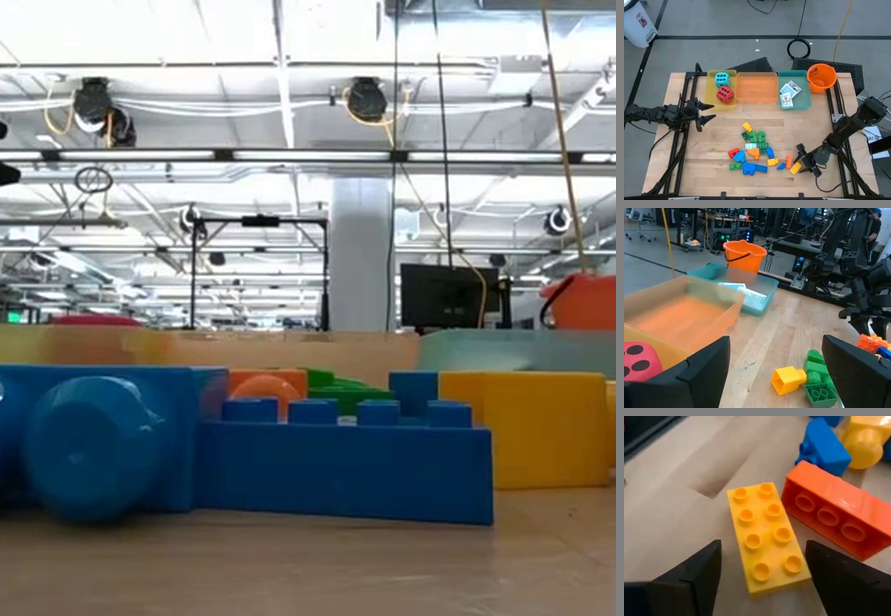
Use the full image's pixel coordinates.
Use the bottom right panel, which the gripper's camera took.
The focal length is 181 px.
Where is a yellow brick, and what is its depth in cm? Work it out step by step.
Pixel: (768, 537)
Opposite edges: (755, 485), (780, 586)
Span in the image = √((780 − 755)² + (586 − 485)²) = 104 px
Physical span ≈ 6.2 cm
Distance from the camera = focal length × physical span / span in the image = 181 × 6.2 / 104 = 10.8 cm
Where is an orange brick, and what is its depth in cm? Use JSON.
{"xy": [845, 516], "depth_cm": 9.7}
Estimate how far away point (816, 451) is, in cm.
12.7
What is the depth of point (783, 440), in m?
0.177
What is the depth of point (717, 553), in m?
0.092
